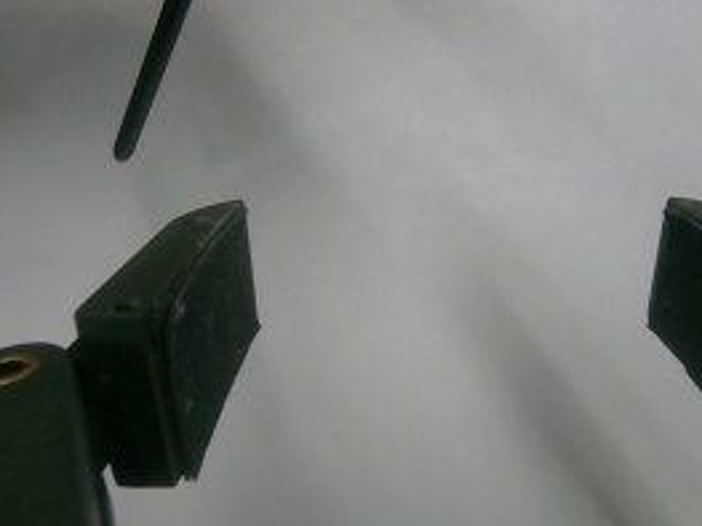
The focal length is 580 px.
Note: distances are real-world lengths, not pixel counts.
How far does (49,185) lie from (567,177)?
0.197 metres

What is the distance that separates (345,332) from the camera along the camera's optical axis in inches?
6.87

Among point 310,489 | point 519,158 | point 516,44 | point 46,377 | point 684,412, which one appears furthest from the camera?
point 516,44

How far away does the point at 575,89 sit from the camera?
0.617 feet

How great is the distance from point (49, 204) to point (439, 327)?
163 millimetres

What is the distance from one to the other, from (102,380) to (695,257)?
3.31 inches

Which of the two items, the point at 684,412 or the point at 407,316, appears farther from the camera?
the point at 407,316

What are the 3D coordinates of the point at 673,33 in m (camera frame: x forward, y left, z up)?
(0.186, -0.111, 0.079)

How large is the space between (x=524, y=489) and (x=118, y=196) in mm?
176

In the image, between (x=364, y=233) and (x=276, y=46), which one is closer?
(x=364, y=233)

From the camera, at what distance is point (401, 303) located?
17.3 cm

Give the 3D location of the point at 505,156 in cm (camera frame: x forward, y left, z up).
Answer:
(18.5, -5.1, 3.5)

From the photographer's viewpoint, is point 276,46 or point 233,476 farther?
point 276,46

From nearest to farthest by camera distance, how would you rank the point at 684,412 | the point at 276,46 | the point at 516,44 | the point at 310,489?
the point at 684,412
the point at 310,489
the point at 516,44
the point at 276,46

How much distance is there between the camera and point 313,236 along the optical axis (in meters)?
0.193

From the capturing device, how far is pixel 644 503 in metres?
0.131

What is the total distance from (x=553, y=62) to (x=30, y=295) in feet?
0.664

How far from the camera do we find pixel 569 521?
0.442 feet

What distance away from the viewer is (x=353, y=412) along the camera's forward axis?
0.163m

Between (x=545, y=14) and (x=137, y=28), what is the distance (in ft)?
0.593

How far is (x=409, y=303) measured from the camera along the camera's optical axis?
17.3 centimetres

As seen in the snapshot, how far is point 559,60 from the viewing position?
0.641 feet

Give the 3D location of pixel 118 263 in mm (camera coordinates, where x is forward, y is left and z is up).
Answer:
(213, 81, 0)
